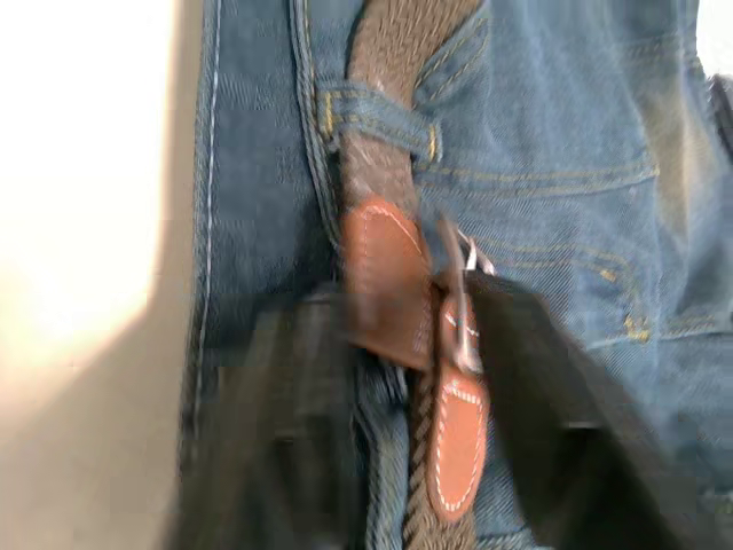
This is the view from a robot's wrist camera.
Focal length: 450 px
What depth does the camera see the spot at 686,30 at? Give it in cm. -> 26.5 cm from the camera.
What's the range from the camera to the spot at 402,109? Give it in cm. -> Roughly 12.5 cm.
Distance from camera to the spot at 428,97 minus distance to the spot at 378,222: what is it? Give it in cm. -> 3.7 cm, approximately.
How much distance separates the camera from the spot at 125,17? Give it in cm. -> About 10.3 cm.
